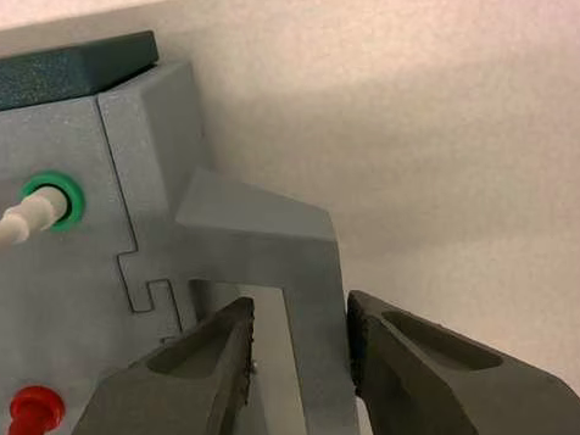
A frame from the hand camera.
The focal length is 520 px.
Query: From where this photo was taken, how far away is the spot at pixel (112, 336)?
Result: Close to 5 in.
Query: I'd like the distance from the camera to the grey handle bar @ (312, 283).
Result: Estimated at 5 in.
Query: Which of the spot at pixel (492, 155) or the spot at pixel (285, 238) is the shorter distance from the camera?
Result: That would be the spot at pixel (285, 238).
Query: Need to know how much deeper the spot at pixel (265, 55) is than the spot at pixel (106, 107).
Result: Depth difference is 3 in.
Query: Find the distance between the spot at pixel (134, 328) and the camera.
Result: 5 in from the camera.
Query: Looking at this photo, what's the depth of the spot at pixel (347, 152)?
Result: Around 8 in.
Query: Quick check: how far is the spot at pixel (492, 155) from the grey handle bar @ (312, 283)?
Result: They're about 5 in apart.
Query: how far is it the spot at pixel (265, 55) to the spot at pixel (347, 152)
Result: It's about 2 in.
